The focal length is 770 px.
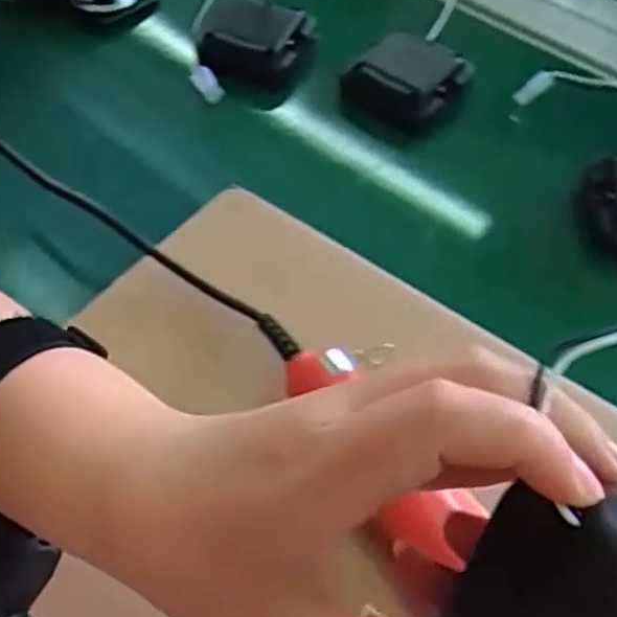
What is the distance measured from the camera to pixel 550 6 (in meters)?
0.662

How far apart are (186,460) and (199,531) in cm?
2.0

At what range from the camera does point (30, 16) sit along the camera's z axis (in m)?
0.567

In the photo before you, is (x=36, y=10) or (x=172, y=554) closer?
(x=172, y=554)

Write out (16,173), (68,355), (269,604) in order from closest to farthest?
(269,604) < (68,355) < (16,173)

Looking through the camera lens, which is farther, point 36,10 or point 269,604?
point 36,10

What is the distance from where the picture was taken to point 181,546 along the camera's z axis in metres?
0.207

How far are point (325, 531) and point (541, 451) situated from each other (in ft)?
0.174

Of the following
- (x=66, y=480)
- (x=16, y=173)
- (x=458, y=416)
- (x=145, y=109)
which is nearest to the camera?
(x=458, y=416)

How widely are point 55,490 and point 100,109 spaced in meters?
0.355

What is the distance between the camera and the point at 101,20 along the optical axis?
563 mm

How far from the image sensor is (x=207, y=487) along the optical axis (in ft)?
0.660

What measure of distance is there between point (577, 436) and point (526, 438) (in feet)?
0.108

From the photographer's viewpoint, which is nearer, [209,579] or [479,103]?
[209,579]

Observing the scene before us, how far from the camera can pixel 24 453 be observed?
0.230m

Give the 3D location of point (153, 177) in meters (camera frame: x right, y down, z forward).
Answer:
(-0.111, -0.094, 0.541)

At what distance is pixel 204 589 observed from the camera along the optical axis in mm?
205

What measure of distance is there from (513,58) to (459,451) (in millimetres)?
472

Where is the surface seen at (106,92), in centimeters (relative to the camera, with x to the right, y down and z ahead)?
(-14.0, -15.0, 52.0)

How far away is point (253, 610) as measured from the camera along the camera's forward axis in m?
0.200

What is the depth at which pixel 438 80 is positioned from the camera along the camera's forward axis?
0.529 m

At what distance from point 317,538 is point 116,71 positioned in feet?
1.389

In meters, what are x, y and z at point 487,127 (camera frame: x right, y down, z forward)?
(0.136, -0.139, 0.602)
